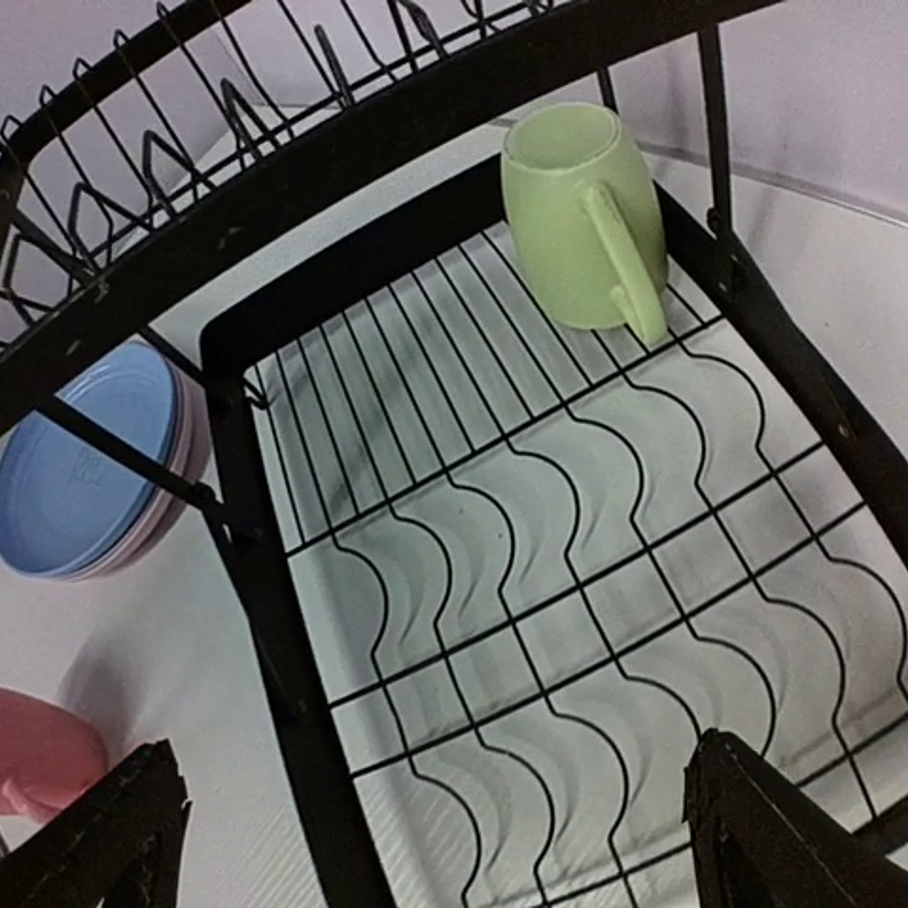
<question>To grab the pink mug, should the gripper head right or left in the camera's view?</question>
<answer>left</answer>
<question>If this photo were rotated 180 degrees, would the pink mug end up right of centre?</question>
<answer>yes</answer>
